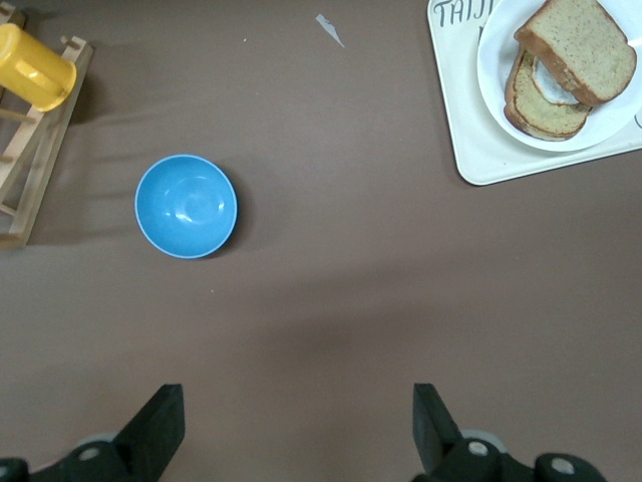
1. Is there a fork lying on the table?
No, there's no fork.
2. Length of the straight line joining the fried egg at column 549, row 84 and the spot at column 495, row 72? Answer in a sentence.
The distance from the fried egg at column 549, row 84 to the spot at column 495, row 72 is 7.1 centimetres.
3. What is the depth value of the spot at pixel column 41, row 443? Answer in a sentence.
From the lens, the spot at pixel column 41, row 443 is about 60.8 centimetres away.
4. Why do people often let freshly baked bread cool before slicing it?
Cooling lets the inside set, so the bread slices cleanly instead of turning gummy or tearing.
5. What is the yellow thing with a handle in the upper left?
A mug.
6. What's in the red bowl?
The bowl is blue, and it's empty.
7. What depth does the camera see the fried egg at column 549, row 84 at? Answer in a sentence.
In camera coordinates, the fried egg at column 549, row 84 has a depth of 48.8 centimetres.
